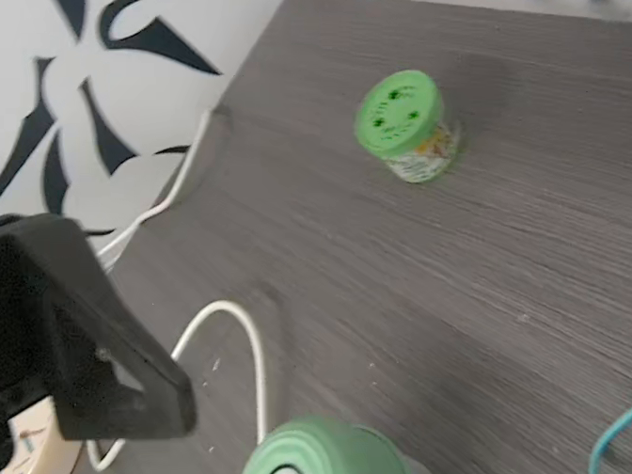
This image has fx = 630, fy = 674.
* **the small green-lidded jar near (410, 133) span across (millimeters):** 82
